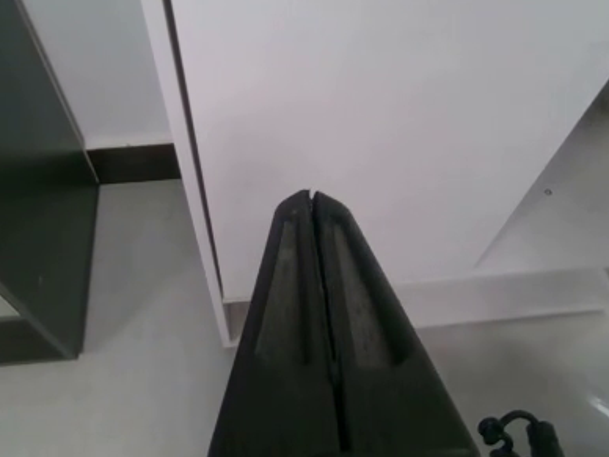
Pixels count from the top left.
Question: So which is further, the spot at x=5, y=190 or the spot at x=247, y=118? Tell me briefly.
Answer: Probably the spot at x=5, y=190.

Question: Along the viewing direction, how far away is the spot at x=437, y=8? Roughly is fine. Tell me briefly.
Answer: Somewhere near 233 mm.

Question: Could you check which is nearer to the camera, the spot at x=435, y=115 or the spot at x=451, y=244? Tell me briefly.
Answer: That's the spot at x=435, y=115.

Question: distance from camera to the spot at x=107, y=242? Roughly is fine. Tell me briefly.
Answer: It's roughly 636 mm from the lens.

